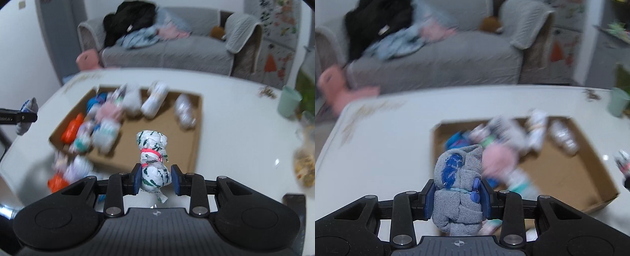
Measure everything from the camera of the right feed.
**Question:** When you look at this picture and think about how far things are from the camera, which would you say is nearer, the point at (472, 241) or the bench at (379, 142)?
**Answer:** the point at (472, 241)

**Question:** How far away does the grey-and-blue sock roll at (458, 184) sit from the point where this was shot?
**Answer:** roughly 12.9 cm

**Question:** what is the distance from camera to the point at (362, 126) minus the distance to the point at (516, 218)
**Answer:** roughly 37.4 cm

